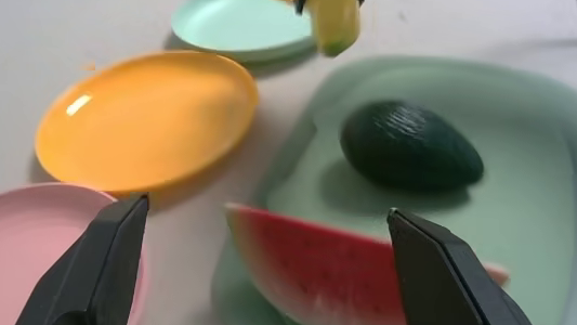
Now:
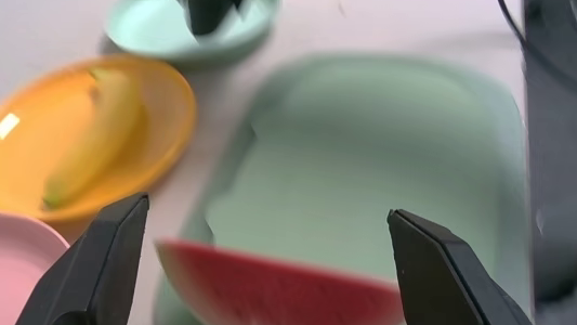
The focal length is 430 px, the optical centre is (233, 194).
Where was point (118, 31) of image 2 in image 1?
[184, 29]
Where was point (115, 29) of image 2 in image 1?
[181, 27]
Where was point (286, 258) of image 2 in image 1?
hidden
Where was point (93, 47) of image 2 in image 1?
[160, 41]
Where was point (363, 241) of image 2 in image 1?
hidden
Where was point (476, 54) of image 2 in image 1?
[549, 63]
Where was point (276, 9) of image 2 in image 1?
hidden
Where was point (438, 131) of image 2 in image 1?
[507, 135]
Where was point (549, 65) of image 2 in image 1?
out of view
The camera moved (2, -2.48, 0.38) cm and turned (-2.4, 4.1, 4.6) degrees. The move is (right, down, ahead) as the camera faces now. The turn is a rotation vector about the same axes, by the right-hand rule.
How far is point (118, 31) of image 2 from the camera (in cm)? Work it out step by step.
Match in image 1: (184, 29)
Lens distortion: small
Corrected for the turn = (184, 29) rotated by (2.4, -4.1, -4.6) degrees = (137, 12)
Shift in x = 137 − 118 = 19 px
Pixels from centre = 137 − 233 = -96 px
Depth = (focal length × move right − pixels from centre × move ahead) / shift = (430 × 2 − (-96) × 0.38) / 19 = (860 − (-36.48)) / 19 = 896.48 / 19 = 47.2 cm
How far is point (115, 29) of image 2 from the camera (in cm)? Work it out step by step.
Match in image 1: (181, 27)
Lens distortion: small
Corrected for the turn = (181, 27) rotated by (2.4, -4.1, -4.6) degrees = (134, 10)
Shift in x = 134 − 115 = 19 px
Pixels from centre = 134 − 233 = -99 px
Depth = (focal length × move right − pixels from centre × move ahead) / shift = (430 × 2 − (-99) × 0.38) / 19 = (860 − (-37.62)) / 19 = 897.62 / 19 = 47.2 cm
